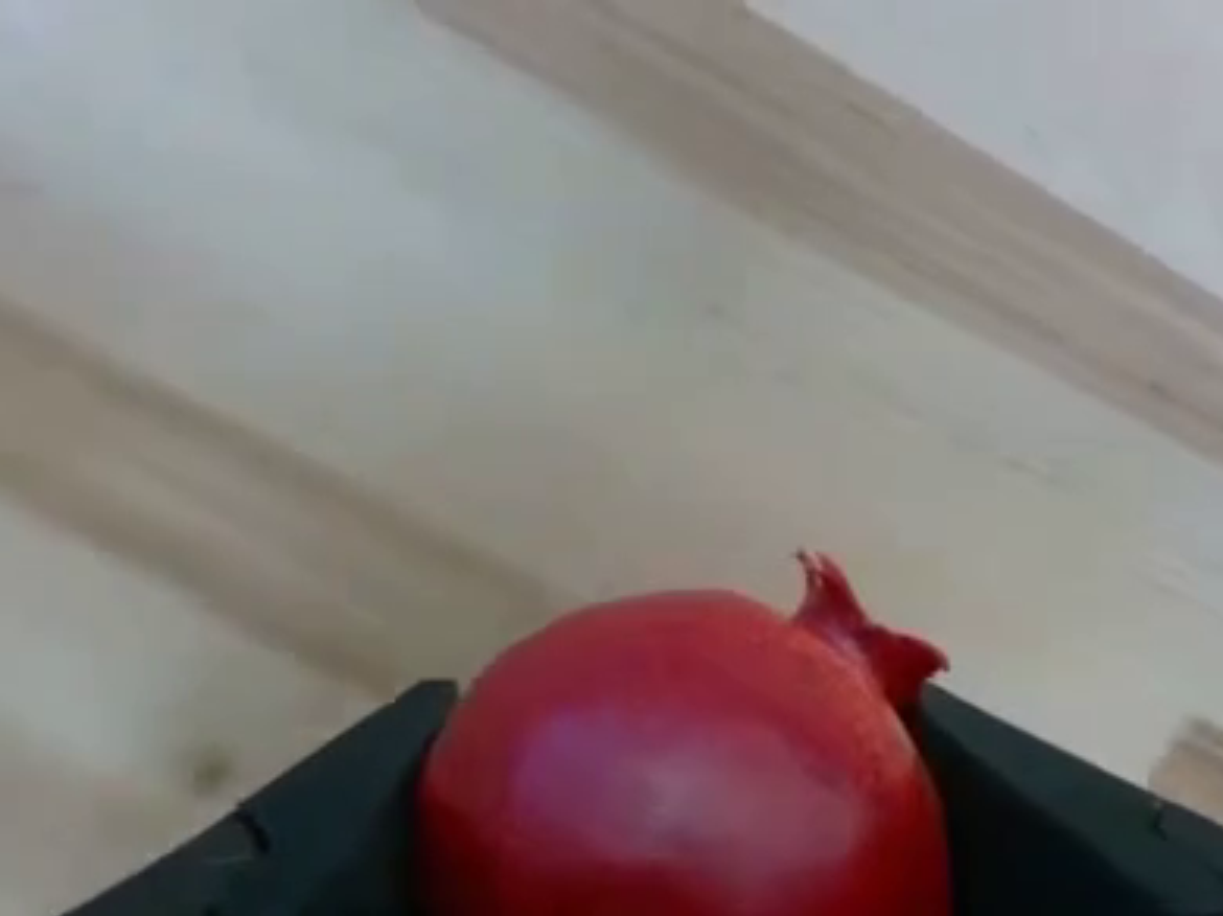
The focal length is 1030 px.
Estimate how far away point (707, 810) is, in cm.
7.7
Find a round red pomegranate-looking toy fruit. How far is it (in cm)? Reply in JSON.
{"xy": [682, 851], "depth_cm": 7.6}
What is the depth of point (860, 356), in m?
0.13
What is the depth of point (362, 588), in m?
0.14
